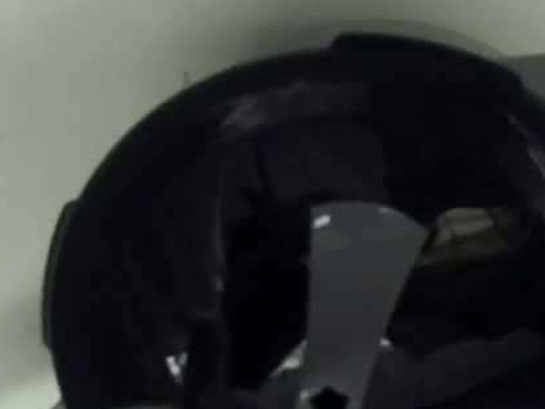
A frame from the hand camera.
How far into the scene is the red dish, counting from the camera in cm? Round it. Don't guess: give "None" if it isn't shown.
None

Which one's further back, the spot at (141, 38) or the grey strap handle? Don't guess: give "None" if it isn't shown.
the spot at (141, 38)

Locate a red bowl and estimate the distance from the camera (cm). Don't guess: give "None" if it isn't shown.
None

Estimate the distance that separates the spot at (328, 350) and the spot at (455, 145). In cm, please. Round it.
approx. 4 centimetres

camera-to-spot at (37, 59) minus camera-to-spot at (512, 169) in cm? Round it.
approx. 10 centimetres

